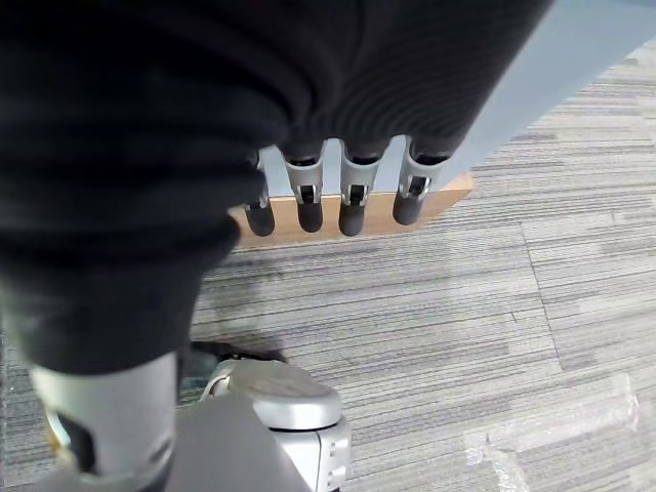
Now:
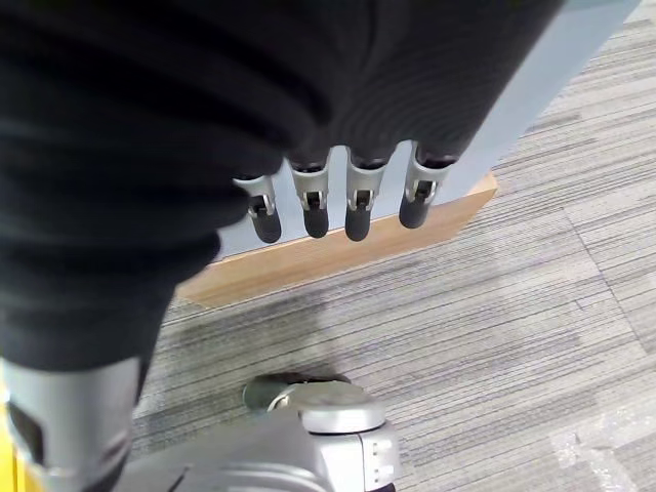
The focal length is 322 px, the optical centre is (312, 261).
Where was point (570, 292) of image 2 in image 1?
[509, 304]
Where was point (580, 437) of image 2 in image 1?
[490, 438]
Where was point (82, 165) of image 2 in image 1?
on the gripper
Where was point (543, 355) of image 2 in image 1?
[473, 358]
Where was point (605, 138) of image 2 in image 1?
[571, 164]
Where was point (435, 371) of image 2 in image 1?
[371, 360]
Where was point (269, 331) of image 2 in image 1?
[204, 294]
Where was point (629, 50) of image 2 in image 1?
[613, 84]
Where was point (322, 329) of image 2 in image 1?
[264, 301]
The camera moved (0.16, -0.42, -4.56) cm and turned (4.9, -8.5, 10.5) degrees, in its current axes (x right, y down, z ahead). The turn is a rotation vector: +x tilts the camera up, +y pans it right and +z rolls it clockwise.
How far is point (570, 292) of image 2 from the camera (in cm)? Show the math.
Same point in image 1: (509, 304)
Lens distortion: small
Without the rotation = (509, 304) rotated by (-4.9, 8.5, -10.5) degrees = (592, 293)
Disparity in x = 592 - 570 = 22 px
Pixels from centre = 592 - 312 = 280 px
Depth = (focal length * move right - pixels from centre * move ahead) / disparity = (322 * 0.16 - 280 * (-4.56)) / 22 = (51.52 - (-1276.8)) / 22 = 1328.32 / 22 = 60.4 cm
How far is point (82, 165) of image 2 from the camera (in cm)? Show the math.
Same point in image 1: it moves with the camera, so can't triangulate
Estimated depth ≈ 4.8 cm
